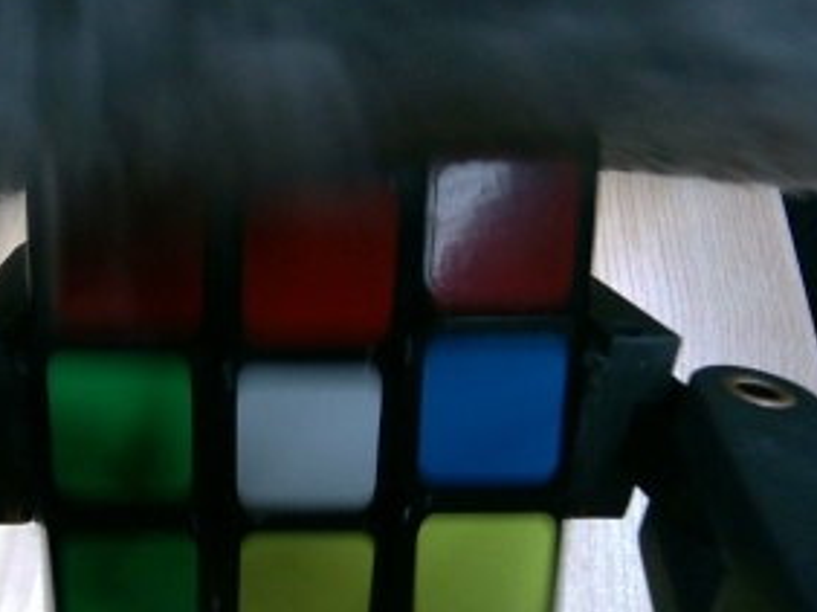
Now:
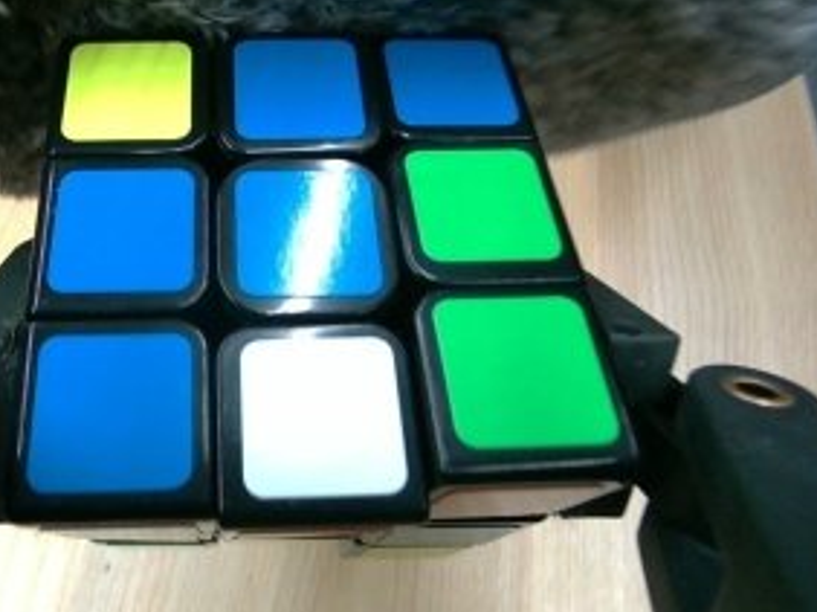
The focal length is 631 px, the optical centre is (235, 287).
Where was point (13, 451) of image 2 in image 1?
on the gripper
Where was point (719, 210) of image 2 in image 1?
[667, 210]
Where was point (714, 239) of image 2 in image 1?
[662, 241]
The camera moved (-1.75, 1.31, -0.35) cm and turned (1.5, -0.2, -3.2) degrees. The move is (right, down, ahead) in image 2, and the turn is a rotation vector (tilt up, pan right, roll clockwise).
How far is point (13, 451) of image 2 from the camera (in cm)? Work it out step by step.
Same point in image 1: it moves with the camera, so can't triangulate
Estimated depth ~ 6.5 cm
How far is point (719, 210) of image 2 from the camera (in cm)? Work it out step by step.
Same point in image 1: (667, 210)
Lens distortion: small
With the camera's turn undone = (667, 210) rotated by (-1.5, 0.2, 3.2) degrees = (672, 251)
Disparity in x = 672 - 719 = -47 px
Pixels from centre = 672 - 235 = 437 px
Depth = (focal length * move right - pixels from centre * move ahead) / disparity = (631 * (-1.75) - 437 * (-0.35)) / (-47) = (-1104.25 - (-152.95)) / (-47) = -951.3 / (-47) = 20.2 cm
